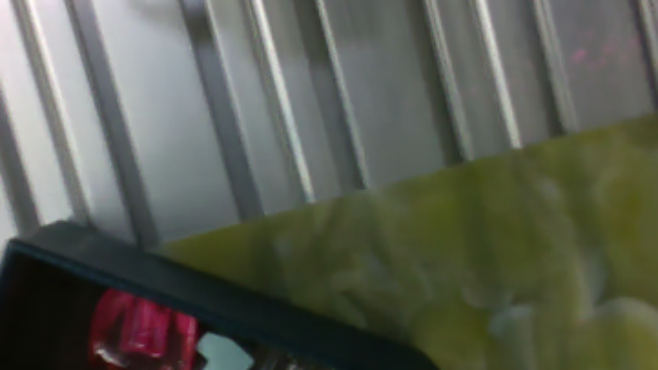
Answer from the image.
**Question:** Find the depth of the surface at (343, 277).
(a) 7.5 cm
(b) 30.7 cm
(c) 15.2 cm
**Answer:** (b) 30.7 cm

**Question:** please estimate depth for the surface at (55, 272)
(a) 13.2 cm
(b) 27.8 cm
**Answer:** (b) 27.8 cm

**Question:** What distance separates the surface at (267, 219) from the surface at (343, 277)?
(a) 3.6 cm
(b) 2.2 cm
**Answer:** (a) 3.6 cm

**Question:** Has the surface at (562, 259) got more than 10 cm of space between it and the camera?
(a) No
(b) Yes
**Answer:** (b) Yes

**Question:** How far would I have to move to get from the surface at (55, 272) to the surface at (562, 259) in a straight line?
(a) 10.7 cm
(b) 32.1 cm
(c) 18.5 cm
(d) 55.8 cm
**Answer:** (c) 18.5 cm

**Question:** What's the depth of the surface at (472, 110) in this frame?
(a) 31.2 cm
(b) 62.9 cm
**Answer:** (a) 31.2 cm

